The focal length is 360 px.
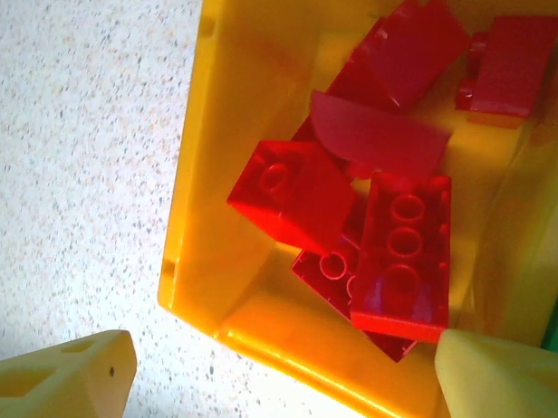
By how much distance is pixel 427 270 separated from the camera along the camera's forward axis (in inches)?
4.59

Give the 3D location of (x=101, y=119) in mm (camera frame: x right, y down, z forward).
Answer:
(-134, -67, 266)

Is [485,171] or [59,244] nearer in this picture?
[485,171]

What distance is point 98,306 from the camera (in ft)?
0.933

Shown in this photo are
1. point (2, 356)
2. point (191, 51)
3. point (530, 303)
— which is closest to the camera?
point (530, 303)

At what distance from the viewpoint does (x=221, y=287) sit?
164 mm

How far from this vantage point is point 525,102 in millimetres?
118

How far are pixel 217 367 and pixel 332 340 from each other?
4.06 inches

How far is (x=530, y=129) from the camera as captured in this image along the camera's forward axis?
135mm

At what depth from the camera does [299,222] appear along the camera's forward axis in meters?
0.129

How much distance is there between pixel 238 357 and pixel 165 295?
0.105 meters

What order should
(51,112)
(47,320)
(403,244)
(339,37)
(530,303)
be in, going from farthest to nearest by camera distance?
(47,320), (51,112), (339,37), (403,244), (530,303)

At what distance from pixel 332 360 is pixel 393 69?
0.121 m

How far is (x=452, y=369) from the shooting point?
0.278 feet

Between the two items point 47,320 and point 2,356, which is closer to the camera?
point 47,320

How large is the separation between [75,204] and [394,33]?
269 mm

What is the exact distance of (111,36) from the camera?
0.832ft

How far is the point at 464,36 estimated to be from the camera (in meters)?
0.123

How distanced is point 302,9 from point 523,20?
8.2cm

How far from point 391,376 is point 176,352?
0.160 metres

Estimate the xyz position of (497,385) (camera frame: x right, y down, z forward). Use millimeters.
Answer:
(43, 35, 68)

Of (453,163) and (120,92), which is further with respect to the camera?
(120,92)

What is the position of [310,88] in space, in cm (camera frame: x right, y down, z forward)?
(1.6, -6.1, 18.1)
